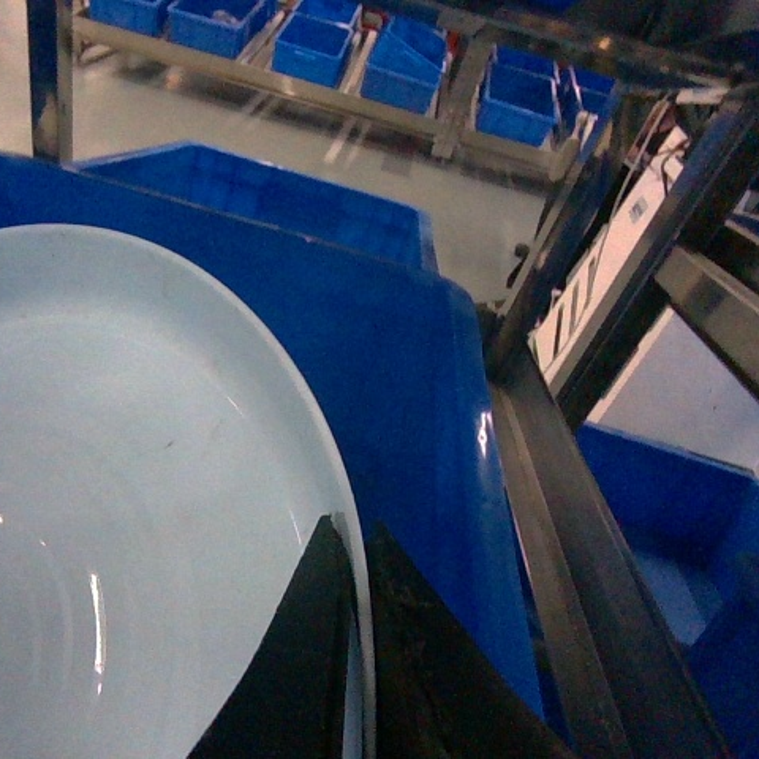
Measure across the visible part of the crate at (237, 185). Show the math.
Physical size ≈ 33.8 cm
Edge pixels: (127, 153), (432, 242)
Apparent size = sqrt((432 - 127)^2 + (242 - 153)^2) = 318 px
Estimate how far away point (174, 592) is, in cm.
11.2
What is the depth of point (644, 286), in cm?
72.1
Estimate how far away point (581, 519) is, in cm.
53.3
